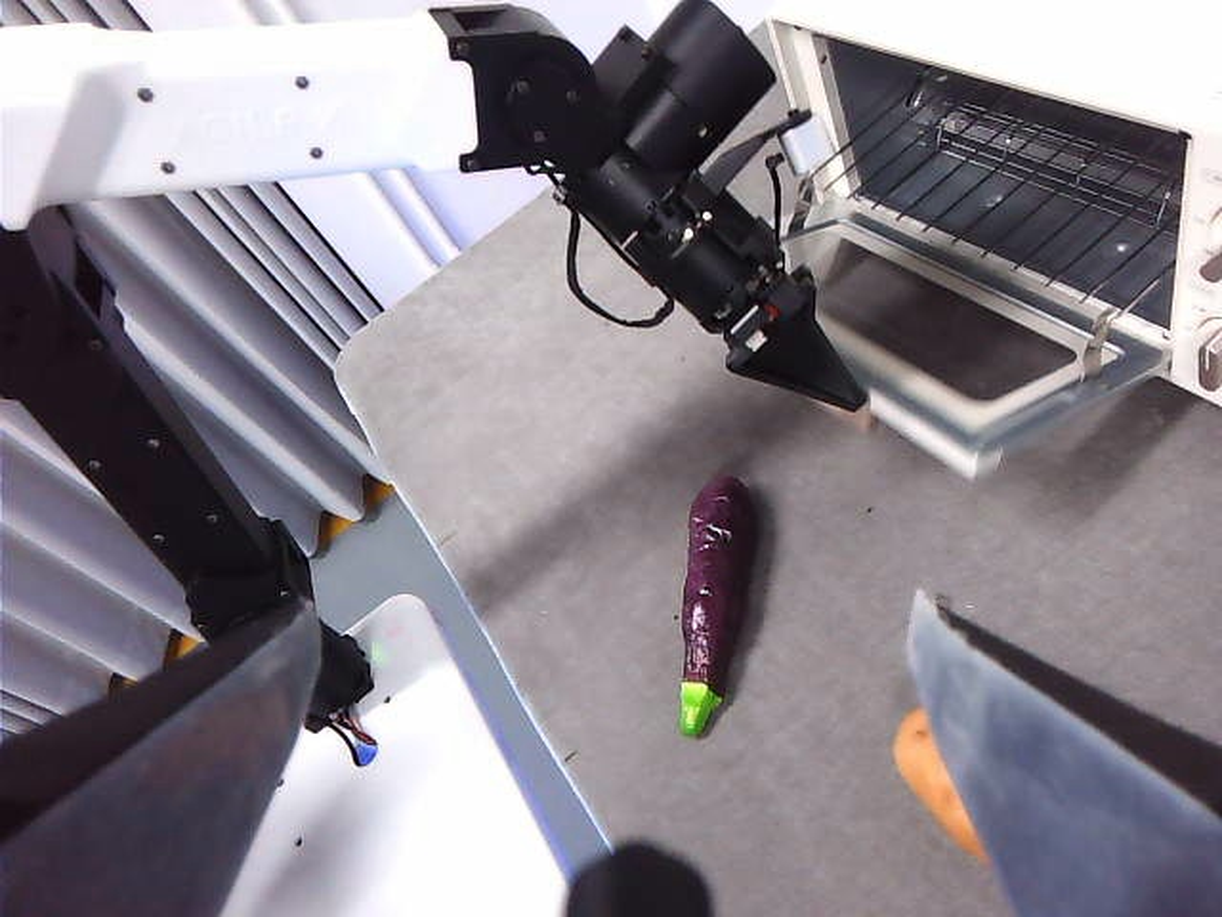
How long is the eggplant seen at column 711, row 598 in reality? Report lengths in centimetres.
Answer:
About 16.1 centimetres, I think.
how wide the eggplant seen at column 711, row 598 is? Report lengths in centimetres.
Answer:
Around 4.2 centimetres, I'd say.
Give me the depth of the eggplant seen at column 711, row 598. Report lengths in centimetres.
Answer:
That's 52.7 centimetres.
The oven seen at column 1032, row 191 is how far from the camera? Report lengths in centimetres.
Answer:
Maybe 61.8 centimetres.
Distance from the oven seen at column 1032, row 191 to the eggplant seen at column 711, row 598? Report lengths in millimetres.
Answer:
Somewhere around 376 millimetres.
